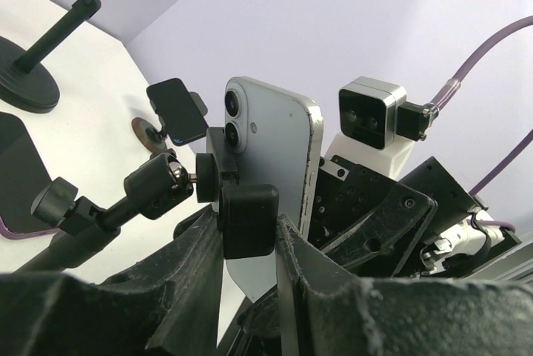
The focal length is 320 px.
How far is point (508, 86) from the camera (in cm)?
73.8
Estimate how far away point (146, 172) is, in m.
0.156
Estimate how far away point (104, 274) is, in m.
0.351
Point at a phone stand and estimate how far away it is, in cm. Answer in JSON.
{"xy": [5, 67], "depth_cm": 38.1}
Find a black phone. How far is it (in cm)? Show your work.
Location: (173, 104)
Endpoints: (162, 119), (194, 101)
Size in pixels = √((194 - 162)² + (119 - 101)²) = 37 px
Physical size ≈ 7.0 cm
Depth = focal length × physical size / size in pixels = 320 × 7.0 / 37 = 60.5 cm
